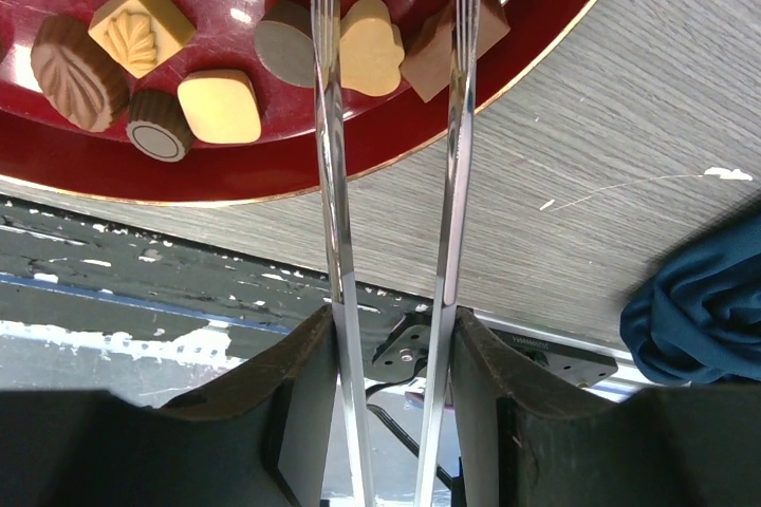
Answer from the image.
**Question:** Which of the chocolate at pixel (78,74) and the red plate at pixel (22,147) is closer to the fingertips?
**Answer:** the chocolate

